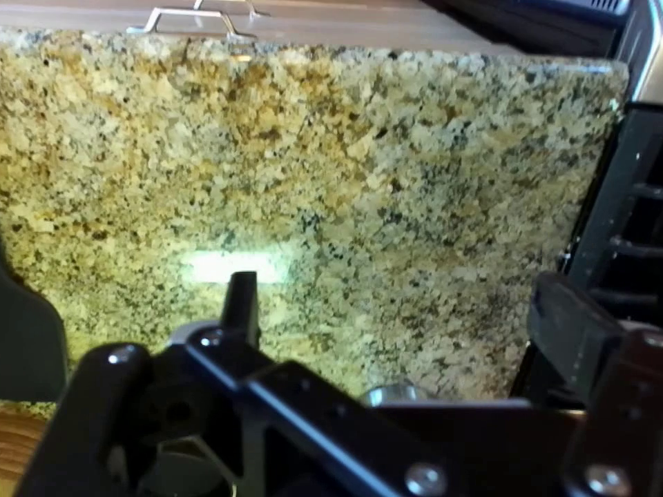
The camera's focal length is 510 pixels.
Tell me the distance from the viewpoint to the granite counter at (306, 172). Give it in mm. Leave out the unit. 471
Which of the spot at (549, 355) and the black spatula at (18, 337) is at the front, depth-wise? spot at (549, 355)
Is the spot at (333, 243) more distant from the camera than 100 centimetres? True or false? False
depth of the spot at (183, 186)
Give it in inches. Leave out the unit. 18.5
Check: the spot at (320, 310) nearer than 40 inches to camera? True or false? True
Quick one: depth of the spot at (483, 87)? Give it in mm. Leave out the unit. 439
